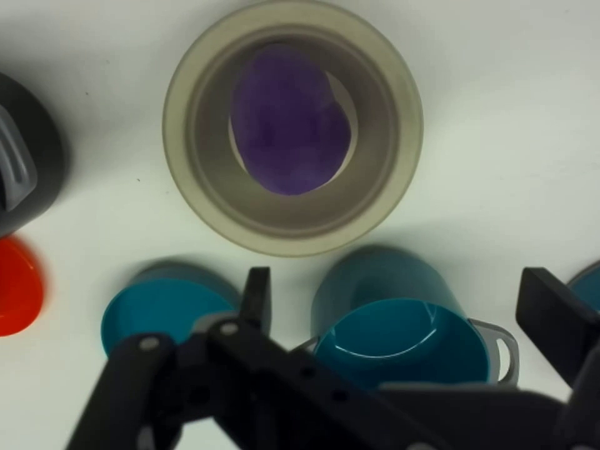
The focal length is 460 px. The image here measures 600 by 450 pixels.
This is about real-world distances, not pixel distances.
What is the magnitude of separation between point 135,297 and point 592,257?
343mm

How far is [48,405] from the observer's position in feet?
1.331

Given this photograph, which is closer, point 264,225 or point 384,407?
point 384,407

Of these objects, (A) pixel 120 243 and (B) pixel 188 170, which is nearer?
(B) pixel 188 170

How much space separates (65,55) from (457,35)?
0.810ft

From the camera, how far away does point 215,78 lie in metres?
0.250

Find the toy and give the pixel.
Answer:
(287, 124)

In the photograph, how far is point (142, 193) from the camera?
327 millimetres

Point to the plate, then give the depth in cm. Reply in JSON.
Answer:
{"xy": [293, 245], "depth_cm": 27.5}

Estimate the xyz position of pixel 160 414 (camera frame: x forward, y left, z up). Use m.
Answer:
(0.099, 0.030, -0.041)

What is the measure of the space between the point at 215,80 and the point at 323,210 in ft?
0.320

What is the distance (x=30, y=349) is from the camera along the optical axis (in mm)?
382

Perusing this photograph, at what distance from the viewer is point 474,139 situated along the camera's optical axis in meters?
0.308

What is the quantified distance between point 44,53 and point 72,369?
25.3cm

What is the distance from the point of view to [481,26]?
28.2 cm

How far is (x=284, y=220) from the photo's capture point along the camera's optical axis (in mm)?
279

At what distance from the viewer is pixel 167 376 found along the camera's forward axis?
104 millimetres

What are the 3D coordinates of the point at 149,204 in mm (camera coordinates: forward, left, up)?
(330, 108, 15)

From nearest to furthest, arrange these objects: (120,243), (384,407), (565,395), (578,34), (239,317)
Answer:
(384,407) → (239,317) → (578,34) → (120,243) → (565,395)
